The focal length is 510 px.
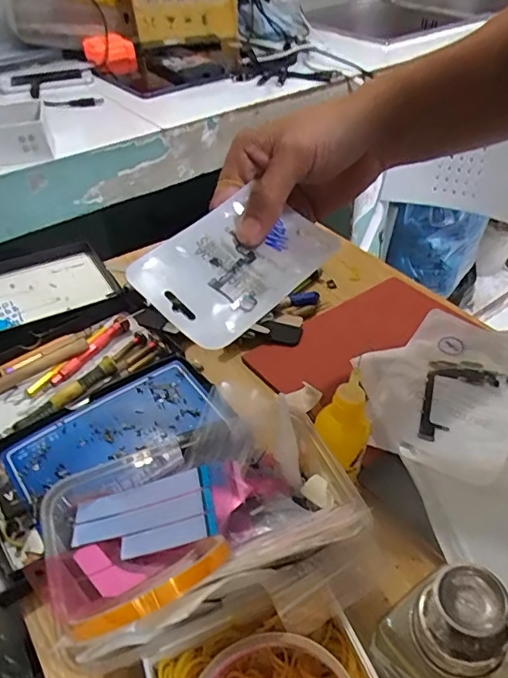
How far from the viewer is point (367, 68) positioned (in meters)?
0.796

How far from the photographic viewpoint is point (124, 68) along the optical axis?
0.859 m

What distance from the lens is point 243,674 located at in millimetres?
247

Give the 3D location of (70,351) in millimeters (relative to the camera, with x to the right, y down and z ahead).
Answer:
(-166, 13, 470)

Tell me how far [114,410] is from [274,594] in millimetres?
205

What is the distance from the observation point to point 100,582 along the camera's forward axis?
259 mm

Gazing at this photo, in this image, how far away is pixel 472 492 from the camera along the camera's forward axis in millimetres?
323

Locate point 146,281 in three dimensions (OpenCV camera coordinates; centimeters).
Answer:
(-6.3, -3.3, 30.5)

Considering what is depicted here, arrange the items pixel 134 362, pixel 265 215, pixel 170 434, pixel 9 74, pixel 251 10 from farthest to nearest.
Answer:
pixel 251 10 > pixel 9 74 > pixel 134 362 > pixel 170 434 > pixel 265 215

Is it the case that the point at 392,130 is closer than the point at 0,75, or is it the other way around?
the point at 392,130

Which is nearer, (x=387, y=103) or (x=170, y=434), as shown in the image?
(x=387, y=103)

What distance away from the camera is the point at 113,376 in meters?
0.448

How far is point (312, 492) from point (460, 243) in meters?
1.050

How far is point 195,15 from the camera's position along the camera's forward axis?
0.918 m

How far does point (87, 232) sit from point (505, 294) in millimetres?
1299

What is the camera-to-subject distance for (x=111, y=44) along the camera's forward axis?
0.819 metres

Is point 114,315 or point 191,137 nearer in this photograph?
point 114,315

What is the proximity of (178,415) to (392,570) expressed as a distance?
0.187 m

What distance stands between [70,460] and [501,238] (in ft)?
4.717

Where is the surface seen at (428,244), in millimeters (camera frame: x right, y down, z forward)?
(412, -218, 1197)

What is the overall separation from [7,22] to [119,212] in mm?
352

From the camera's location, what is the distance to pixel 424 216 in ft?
3.854

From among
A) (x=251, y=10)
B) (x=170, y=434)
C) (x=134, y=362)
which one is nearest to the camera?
(x=170, y=434)
